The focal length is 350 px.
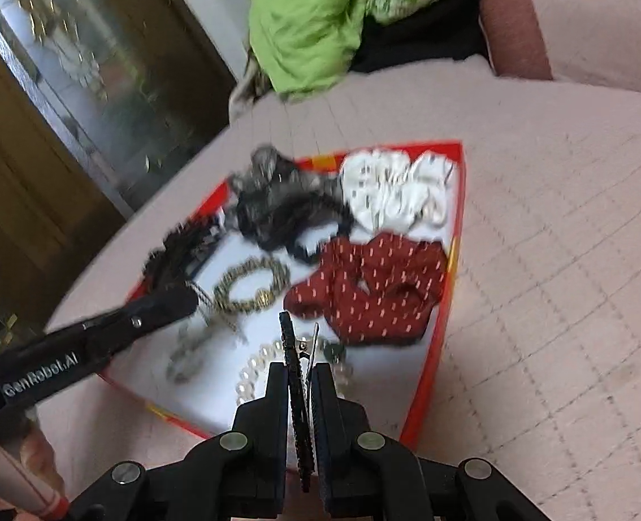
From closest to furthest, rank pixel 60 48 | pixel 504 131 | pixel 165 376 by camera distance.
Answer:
pixel 165 376 < pixel 504 131 < pixel 60 48

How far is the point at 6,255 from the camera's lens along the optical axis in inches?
24.55

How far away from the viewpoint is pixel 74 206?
760 millimetres

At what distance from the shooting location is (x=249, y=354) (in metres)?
0.214

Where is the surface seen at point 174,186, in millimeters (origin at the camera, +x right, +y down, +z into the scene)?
(-270, -141, 599)

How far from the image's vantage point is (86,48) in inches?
27.08

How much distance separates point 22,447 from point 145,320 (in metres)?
0.094

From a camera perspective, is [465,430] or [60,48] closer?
[465,430]

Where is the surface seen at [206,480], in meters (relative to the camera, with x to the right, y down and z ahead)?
(-0.024, 0.047, 0.061)

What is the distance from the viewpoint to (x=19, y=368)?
0.269 feet

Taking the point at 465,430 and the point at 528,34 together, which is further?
the point at 528,34

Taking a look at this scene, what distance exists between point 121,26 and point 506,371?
1189 millimetres

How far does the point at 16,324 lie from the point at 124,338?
2.985ft

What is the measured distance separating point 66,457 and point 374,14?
77.5cm

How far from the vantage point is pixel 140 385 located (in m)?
0.235

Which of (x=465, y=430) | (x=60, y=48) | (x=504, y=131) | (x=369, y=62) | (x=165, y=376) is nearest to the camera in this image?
(x=465, y=430)

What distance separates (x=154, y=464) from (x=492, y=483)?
208 mm

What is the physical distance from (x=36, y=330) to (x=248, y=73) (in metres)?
0.881

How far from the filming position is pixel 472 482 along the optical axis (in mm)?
62

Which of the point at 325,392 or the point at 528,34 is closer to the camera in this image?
the point at 325,392

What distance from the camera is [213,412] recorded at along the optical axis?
192 millimetres

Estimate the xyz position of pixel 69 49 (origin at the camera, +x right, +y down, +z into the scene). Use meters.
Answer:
(-0.684, -0.617, 0.649)

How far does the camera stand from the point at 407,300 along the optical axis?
16.9cm
